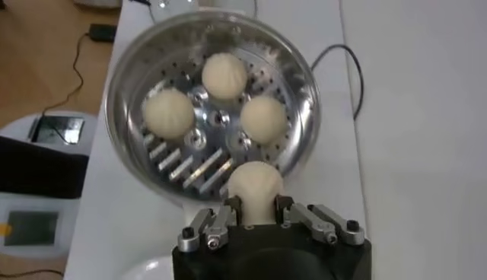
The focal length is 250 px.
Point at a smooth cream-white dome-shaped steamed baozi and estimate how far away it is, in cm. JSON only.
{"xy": [168, 112], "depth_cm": 36.3}
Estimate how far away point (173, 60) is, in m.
0.434
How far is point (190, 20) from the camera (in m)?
0.391
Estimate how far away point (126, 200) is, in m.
0.499
